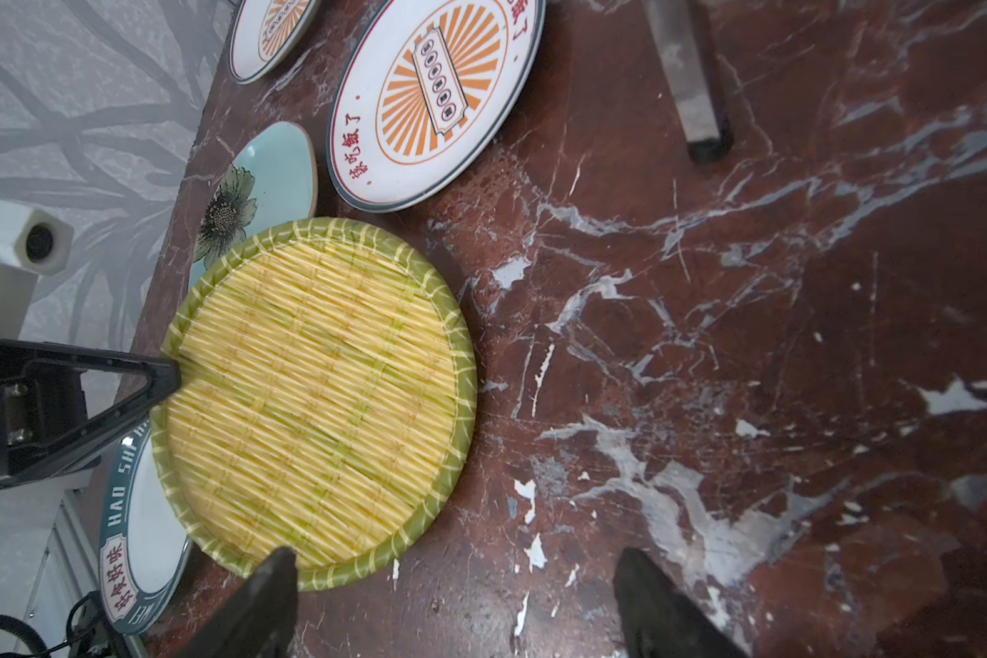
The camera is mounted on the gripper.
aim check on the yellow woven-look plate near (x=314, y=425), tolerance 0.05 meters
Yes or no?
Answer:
No.
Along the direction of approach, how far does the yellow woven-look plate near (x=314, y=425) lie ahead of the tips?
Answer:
It's 117 millimeters.
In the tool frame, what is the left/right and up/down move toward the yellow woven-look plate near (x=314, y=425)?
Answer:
The gripper should go 76 millimeters to the left and 58 millimeters down.
